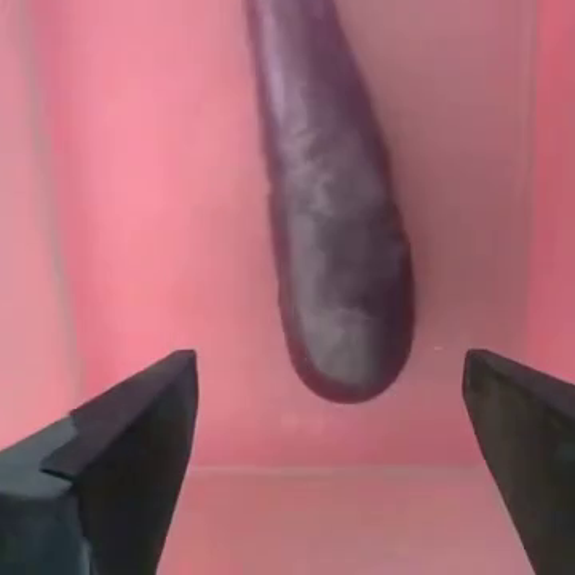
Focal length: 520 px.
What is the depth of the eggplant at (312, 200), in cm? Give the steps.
Actual span ~ 3.7 cm
Endpoints: (269, 205), (392, 191)
Apparent span = sqrt((392 - 269)**2 + (205 - 191)**2) = 124 px
Distance = focal length * actual span / apparent span = 520 * 3.7 / 124 = 15.5 cm
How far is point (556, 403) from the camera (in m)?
0.079
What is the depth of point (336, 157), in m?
0.151
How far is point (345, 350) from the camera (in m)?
0.161
